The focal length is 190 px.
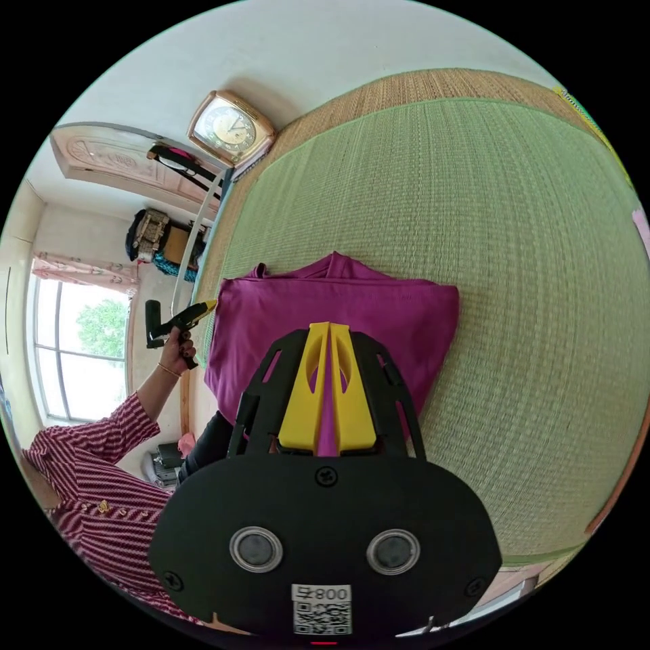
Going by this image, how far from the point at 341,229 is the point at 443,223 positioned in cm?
16.4

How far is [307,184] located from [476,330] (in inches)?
17.73

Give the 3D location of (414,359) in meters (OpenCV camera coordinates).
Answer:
(0.091, 0.031, 0.187)

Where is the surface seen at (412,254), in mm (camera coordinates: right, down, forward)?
(109, -96, 218)

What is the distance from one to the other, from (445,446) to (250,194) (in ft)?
2.88

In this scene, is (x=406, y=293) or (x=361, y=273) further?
(x=361, y=273)

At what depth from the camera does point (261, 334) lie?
1.241 feet

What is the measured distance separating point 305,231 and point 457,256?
0.28 metres

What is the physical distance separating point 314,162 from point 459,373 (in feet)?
1.75

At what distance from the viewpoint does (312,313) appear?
0.975 ft

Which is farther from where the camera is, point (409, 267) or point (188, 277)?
point (188, 277)

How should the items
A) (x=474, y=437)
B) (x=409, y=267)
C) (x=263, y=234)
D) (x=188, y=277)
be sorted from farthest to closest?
(x=188, y=277), (x=263, y=234), (x=409, y=267), (x=474, y=437)

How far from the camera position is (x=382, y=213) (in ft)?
0.82

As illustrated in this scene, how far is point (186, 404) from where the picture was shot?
2.69 m

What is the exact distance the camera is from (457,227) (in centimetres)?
18.2

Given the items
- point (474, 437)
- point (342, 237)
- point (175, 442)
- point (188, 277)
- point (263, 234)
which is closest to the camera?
point (474, 437)

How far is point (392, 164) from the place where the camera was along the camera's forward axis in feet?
0.79

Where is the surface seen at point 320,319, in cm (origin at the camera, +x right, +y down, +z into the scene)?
(-1.0, -1.5, 28.5)

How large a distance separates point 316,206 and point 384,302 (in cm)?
26.9

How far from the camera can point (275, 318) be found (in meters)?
0.36

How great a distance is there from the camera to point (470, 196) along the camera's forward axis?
167 mm

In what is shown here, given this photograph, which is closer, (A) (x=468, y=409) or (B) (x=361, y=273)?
(A) (x=468, y=409)

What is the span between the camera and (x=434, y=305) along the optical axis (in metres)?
0.18
